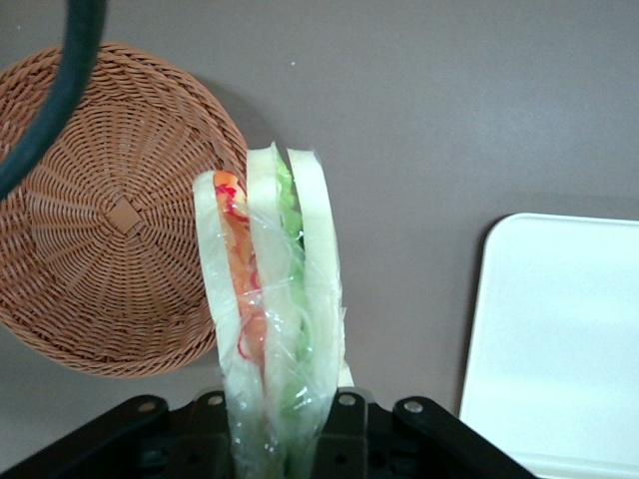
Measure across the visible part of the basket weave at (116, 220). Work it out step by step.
Actual span ~ 28.8 cm
Opposite edges: (90, 373), (145, 53)
Span in pixels = sqrt((145 - 90)**2 + (373 - 53)**2) = 325 px
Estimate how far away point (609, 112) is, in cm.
33.5
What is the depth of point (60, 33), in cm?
36.3
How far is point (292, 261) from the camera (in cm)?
12.3
